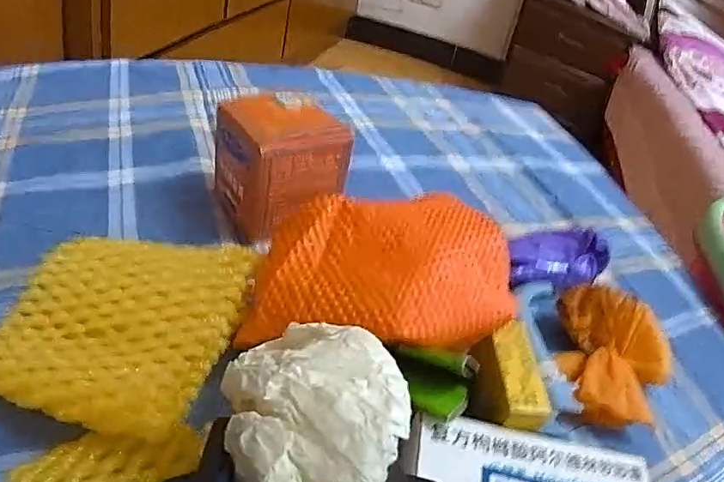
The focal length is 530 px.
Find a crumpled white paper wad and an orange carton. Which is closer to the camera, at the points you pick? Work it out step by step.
Crumpled white paper wad: pixel (313, 445), depth ~ 9.7 cm
Orange carton: pixel (282, 161), depth ~ 19.9 cm
Comparison: 9.7 < 19.9
Closer: crumpled white paper wad
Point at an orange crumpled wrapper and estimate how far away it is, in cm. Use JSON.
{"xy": [614, 351], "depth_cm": 19.2}
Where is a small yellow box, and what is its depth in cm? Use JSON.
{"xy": [516, 376], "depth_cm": 16.2}
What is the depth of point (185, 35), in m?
0.941
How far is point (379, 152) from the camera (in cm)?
30.3
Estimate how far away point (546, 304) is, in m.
0.229
